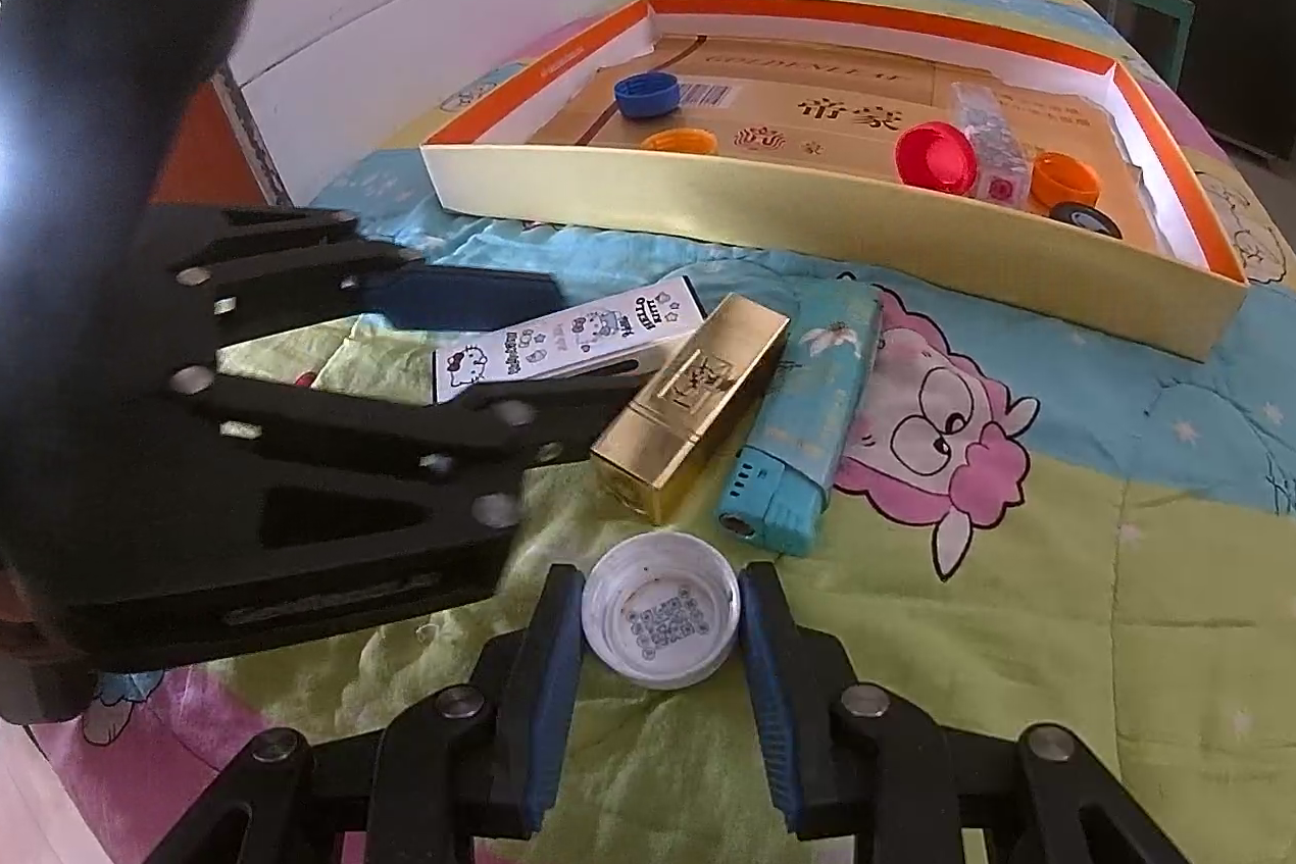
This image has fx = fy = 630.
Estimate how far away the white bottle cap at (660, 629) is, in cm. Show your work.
True span ≈ 3.1 cm
Opposite edges: (660, 530), (660, 689)
Apparent span = 689 - 530 = 159 px
Distance = focal length × true span / apparent span = 630 × 3.1 / 159 = 12.3 cm
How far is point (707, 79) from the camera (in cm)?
29.0
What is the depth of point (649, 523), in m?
0.14
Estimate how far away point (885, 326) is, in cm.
17.0
